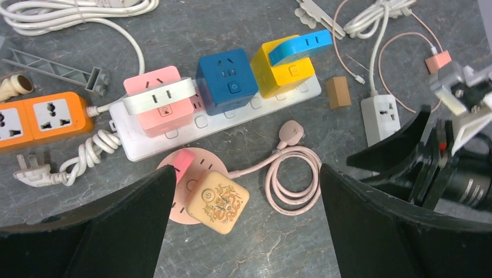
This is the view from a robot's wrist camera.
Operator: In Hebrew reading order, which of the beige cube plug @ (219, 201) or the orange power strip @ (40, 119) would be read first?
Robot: The beige cube plug
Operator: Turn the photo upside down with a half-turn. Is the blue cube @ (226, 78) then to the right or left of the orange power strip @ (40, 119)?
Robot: Left
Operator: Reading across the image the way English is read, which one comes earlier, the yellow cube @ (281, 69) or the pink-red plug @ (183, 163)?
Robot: The pink-red plug
